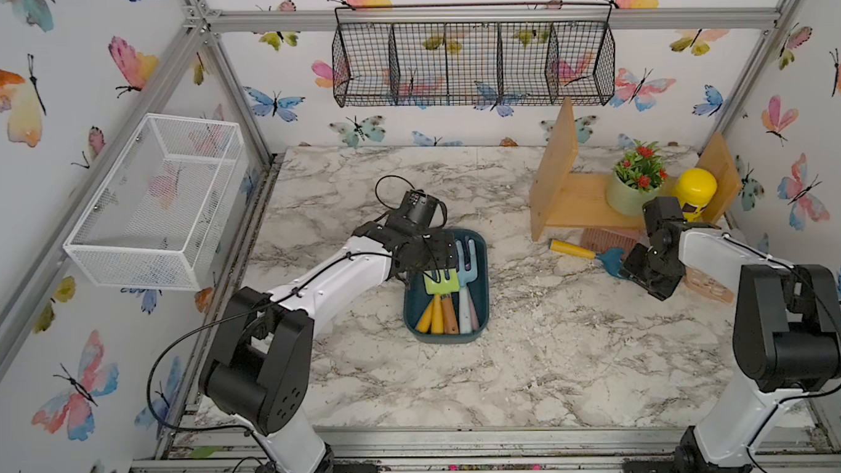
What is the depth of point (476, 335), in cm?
89.1
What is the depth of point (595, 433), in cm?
82.5
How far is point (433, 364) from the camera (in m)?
0.887
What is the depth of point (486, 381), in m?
0.865
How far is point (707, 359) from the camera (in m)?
0.892
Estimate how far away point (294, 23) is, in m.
0.951
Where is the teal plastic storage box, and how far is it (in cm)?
(416, 297), 95.8 cm
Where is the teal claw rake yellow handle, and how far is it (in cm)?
(437, 305), 92.1 cm
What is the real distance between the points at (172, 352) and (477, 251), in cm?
64.5
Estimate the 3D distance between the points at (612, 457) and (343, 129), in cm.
94.7
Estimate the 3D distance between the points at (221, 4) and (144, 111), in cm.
32.8
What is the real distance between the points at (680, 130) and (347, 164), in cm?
87.8
